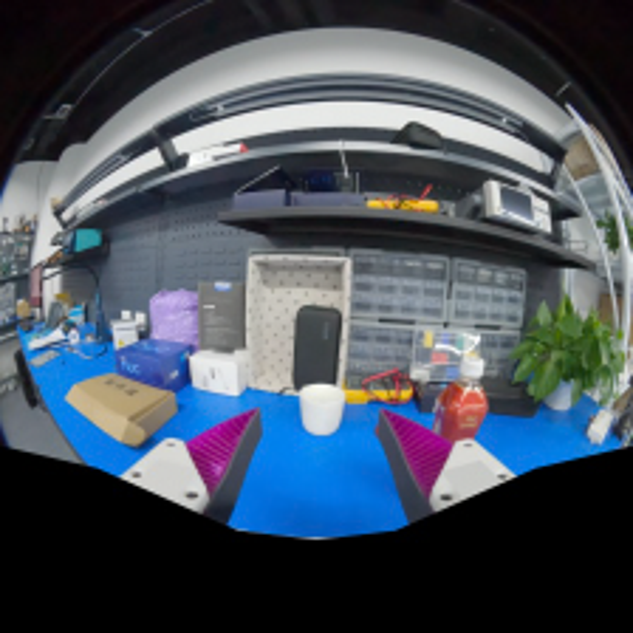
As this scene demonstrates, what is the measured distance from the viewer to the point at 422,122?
0.592 meters

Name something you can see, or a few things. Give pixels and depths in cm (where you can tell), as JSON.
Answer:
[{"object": "tall patterned panel", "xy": [272, 332], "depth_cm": 69.0}, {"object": "tan cushion-like block", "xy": [120, 408], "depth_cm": 32.2}, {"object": "small white cup", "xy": [320, 408], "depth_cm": 42.3}, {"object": "long blue table", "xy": [312, 487], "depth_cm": 30.5}, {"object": "red rounded vessel", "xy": [462, 408], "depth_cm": 20.9}, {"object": "dark shelf", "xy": [371, 221]}]

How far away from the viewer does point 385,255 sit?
62.4 centimetres

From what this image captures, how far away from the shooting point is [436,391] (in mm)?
547

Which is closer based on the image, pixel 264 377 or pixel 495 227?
pixel 495 227

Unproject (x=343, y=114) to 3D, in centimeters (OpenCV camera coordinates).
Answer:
(8.5, -67.9, 62.1)

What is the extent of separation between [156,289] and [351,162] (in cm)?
96.3

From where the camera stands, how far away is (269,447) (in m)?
0.401

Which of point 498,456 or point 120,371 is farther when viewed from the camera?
point 120,371

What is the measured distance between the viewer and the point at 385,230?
2.137 feet

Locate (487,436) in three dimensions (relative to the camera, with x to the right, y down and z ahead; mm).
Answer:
(370, 266, 390)

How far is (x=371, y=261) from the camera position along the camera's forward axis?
635 millimetres

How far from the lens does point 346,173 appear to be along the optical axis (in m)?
0.587

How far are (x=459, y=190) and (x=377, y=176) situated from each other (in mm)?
304

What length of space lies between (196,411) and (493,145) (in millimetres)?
1294

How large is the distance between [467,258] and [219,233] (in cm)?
92.0

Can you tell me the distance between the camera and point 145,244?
0.936 m

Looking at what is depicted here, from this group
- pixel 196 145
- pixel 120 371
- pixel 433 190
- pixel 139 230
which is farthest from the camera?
pixel 139 230
